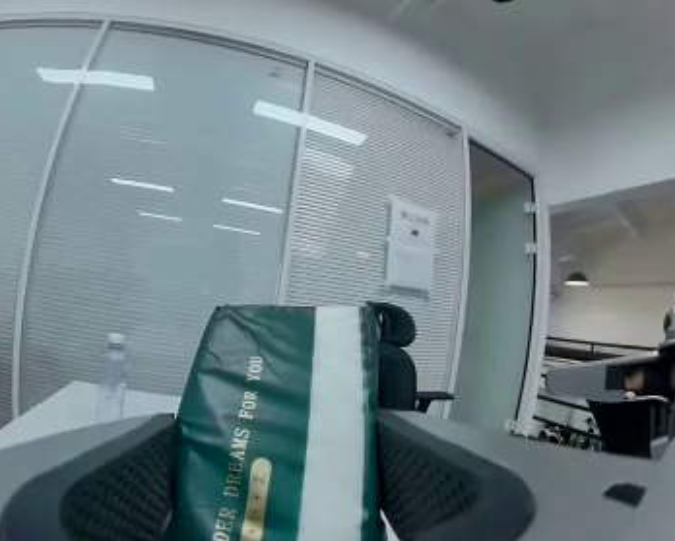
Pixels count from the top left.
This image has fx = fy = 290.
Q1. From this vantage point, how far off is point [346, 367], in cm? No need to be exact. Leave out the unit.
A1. 9

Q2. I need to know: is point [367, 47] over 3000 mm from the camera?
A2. no

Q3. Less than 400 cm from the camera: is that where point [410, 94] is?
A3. yes

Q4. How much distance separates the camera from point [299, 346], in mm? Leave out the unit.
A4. 96

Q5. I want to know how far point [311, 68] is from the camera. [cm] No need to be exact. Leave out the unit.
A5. 140

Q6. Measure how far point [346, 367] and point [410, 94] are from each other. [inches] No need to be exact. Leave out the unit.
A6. 79

